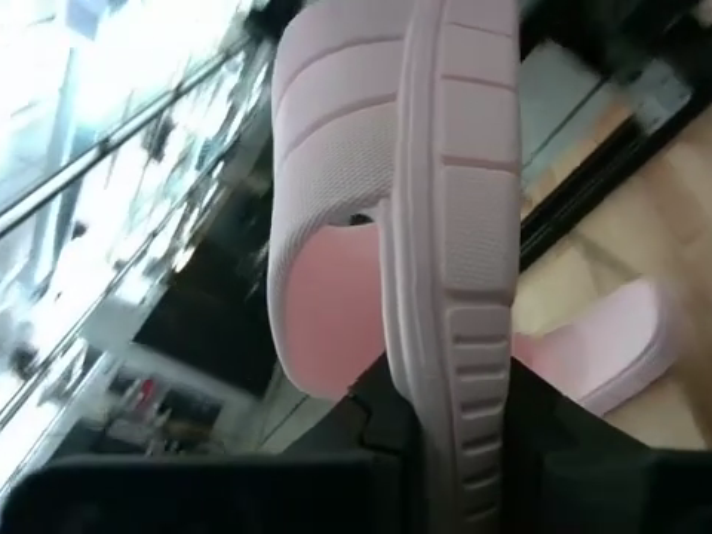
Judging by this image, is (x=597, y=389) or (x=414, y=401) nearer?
(x=414, y=401)

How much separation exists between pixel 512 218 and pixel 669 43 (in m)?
0.529

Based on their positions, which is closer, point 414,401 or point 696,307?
point 414,401

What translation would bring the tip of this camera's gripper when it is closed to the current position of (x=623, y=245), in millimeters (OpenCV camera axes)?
(269, -43, 385)

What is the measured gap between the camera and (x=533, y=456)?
0.061 metres

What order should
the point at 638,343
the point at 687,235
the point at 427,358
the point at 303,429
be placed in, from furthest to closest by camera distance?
the point at 303,429 > the point at 687,235 > the point at 638,343 > the point at 427,358

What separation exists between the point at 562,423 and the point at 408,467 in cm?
2.2

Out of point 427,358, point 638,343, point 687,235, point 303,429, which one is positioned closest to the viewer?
point 427,358

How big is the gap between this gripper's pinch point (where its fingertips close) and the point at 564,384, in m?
0.306

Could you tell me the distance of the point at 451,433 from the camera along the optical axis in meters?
0.073

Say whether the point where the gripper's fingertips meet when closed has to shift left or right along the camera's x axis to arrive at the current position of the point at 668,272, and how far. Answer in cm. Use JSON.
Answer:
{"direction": "right", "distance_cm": 27.1}

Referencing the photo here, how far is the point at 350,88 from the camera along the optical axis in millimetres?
83

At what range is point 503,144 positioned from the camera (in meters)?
0.076

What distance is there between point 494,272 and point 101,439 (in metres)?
3.162

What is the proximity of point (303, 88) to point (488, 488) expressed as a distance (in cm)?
7.6

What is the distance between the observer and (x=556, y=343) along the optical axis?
40.1 cm

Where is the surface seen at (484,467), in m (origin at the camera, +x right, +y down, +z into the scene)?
(0.020, 0.032, 0.074)

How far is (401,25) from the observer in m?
0.083

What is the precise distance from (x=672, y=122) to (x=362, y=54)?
1.796 feet

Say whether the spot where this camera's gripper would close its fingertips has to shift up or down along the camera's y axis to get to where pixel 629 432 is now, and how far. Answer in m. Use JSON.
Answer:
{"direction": "down", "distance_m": 0.099}

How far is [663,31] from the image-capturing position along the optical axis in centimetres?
45.1

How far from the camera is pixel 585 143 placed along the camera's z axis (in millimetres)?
639

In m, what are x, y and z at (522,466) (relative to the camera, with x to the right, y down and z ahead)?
(0.023, 0.028, 0.065)

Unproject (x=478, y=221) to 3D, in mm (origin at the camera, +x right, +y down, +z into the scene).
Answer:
(19, -7, 74)

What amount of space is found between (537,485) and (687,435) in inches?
12.24

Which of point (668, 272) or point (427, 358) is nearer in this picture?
point (427, 358)

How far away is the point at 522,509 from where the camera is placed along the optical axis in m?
0.066
